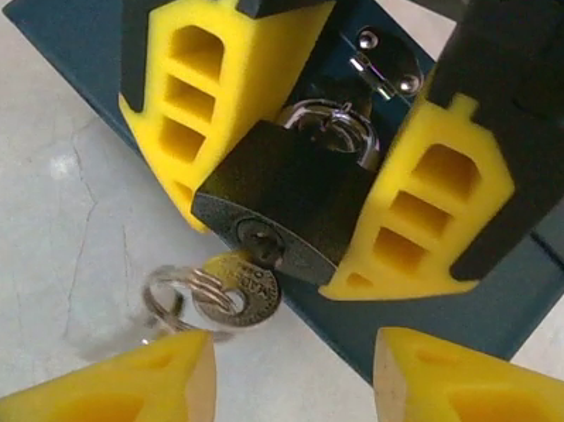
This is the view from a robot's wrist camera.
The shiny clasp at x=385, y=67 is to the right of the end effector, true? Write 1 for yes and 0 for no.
1
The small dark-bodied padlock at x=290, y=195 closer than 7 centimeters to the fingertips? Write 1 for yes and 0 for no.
1
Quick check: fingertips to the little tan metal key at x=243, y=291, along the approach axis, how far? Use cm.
1.8 centimeters.
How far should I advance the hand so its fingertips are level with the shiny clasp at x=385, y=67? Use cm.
6.8 centimeters.
